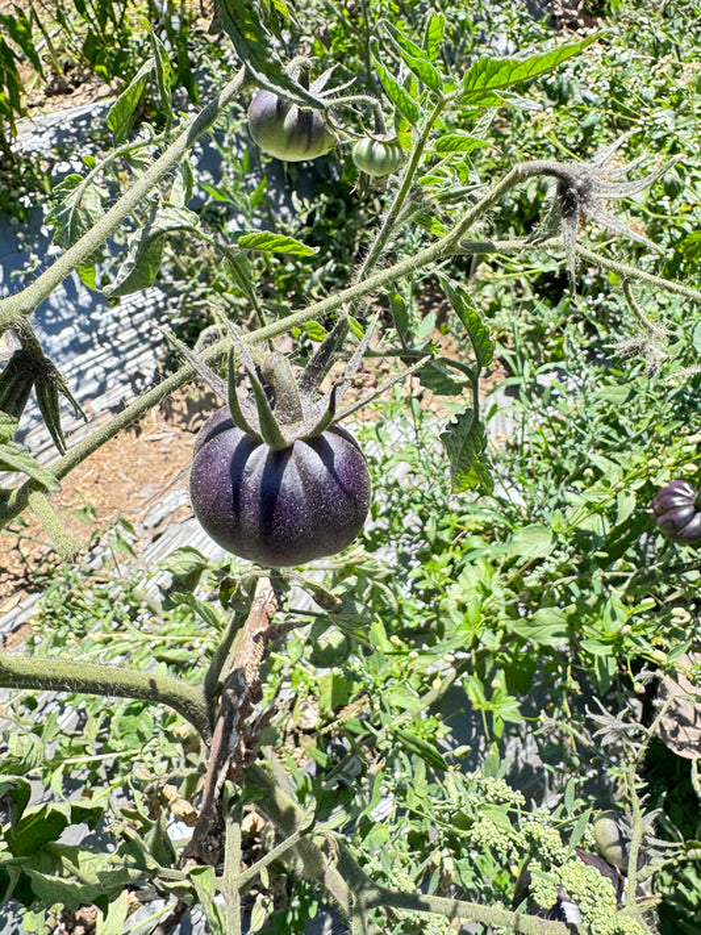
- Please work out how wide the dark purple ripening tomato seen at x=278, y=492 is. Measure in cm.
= 6.5
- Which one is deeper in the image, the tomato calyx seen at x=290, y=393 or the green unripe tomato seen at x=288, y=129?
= green unripe tomato
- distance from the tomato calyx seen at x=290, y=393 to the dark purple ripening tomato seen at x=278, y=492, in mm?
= 36
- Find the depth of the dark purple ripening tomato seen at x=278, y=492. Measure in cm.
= 44.0
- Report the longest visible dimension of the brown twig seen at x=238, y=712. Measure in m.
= 0.123
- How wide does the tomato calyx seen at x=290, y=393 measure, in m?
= 0.055
